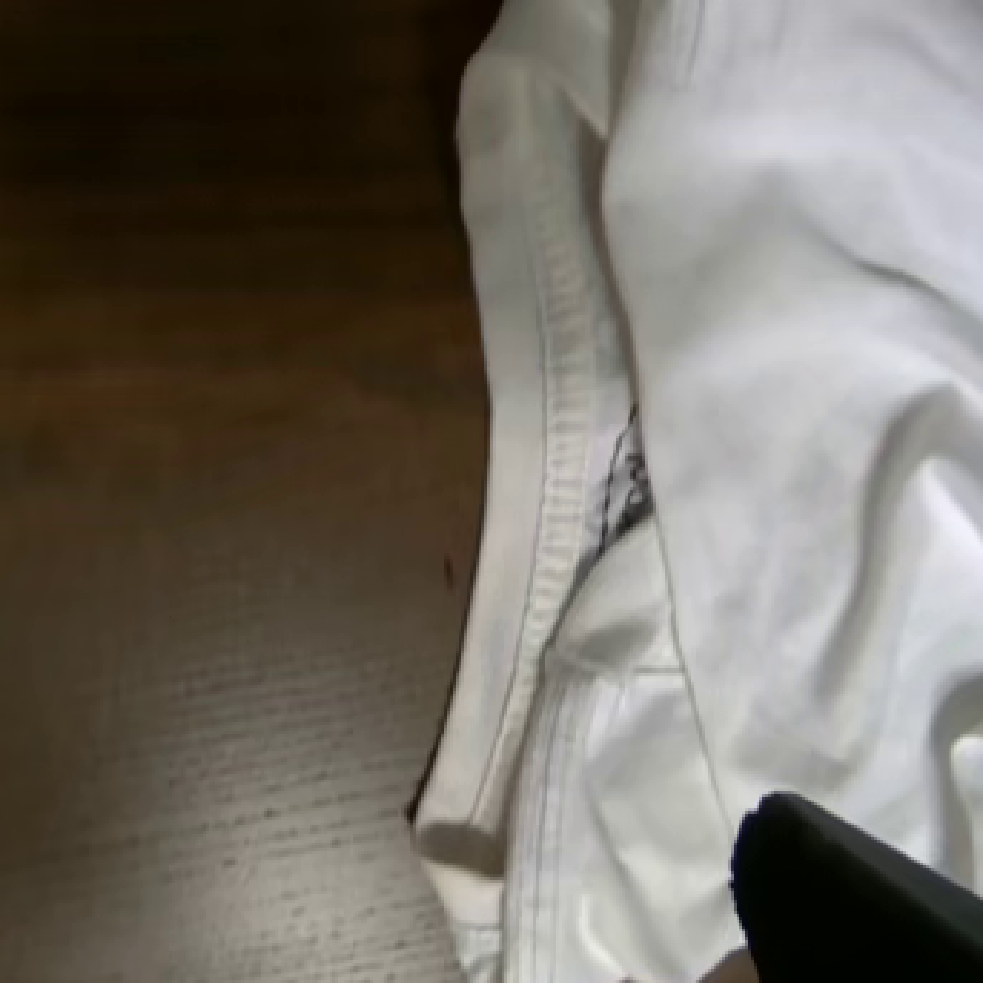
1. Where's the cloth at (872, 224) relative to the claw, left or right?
right
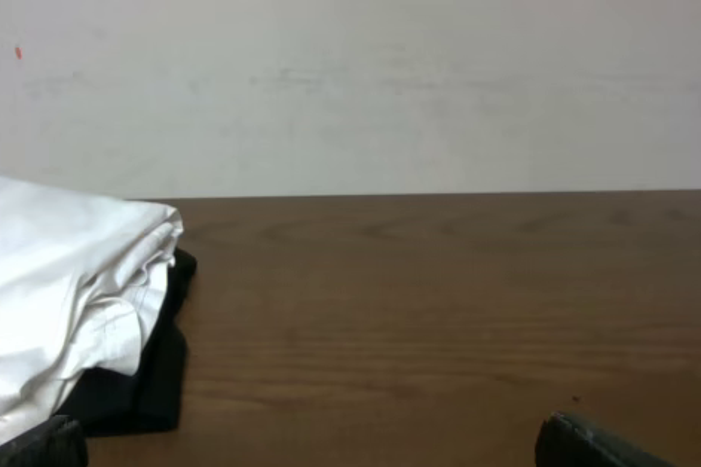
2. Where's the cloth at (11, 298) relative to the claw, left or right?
left
